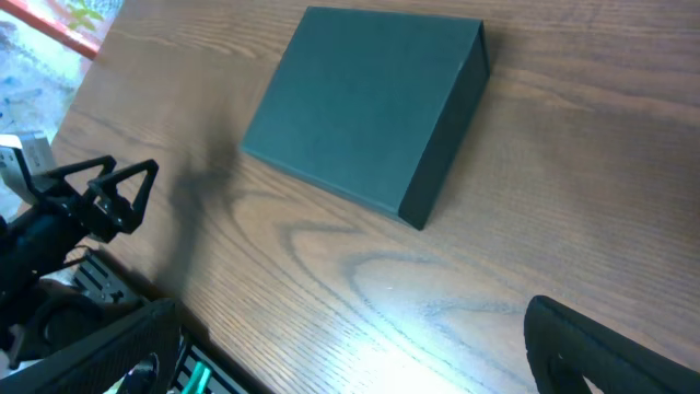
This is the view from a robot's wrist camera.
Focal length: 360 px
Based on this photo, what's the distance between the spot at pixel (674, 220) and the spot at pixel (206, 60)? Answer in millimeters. 644 mm
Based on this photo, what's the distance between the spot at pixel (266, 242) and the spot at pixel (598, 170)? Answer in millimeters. 357 mm
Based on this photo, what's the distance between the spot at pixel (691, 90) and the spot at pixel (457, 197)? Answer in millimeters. 204 mm
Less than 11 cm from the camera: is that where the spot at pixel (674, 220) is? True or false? false
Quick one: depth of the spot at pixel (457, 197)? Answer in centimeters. 35.2 cm
